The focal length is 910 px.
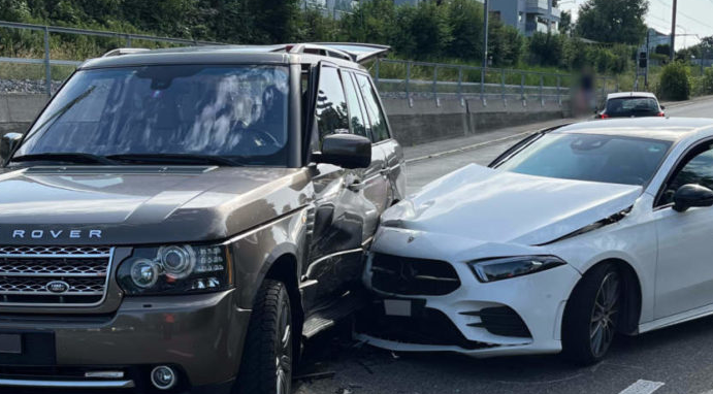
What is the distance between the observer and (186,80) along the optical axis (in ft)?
16.9

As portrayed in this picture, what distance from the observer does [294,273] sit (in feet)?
14.8

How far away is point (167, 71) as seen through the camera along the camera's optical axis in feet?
17.2

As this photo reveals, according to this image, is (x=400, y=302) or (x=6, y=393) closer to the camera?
(x=6, y=393)

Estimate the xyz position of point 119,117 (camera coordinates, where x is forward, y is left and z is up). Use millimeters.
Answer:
(5034, 1314, 442)

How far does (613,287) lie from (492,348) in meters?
0.91

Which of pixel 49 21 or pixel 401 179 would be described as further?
pixel 49 21

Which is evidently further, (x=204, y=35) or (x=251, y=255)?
(x=204, y=35)

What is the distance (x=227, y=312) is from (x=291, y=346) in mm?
1009

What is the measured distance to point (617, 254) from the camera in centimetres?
548

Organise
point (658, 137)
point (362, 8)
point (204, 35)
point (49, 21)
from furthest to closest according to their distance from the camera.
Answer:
point (362, 8) → point (204, 35) → point (49, 21) → point (658, 137)

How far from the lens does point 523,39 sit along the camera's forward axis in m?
62.7

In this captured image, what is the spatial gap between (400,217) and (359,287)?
0.57 metres

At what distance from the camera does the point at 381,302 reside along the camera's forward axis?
5.62 m

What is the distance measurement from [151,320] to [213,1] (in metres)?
34.8

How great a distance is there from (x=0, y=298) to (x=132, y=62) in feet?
7.05

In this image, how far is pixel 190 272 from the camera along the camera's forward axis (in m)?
3.63

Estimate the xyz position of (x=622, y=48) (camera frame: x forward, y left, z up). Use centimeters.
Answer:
(6642, -1930, 1073)

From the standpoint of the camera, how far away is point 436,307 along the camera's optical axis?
5.37 m

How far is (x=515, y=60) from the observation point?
60826 millimetres

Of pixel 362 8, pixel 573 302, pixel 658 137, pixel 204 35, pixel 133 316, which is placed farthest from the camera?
pixel 362 8

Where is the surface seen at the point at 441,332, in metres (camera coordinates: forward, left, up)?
(5.42, -0.51, -0.81)

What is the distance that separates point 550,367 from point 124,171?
2.78 metres
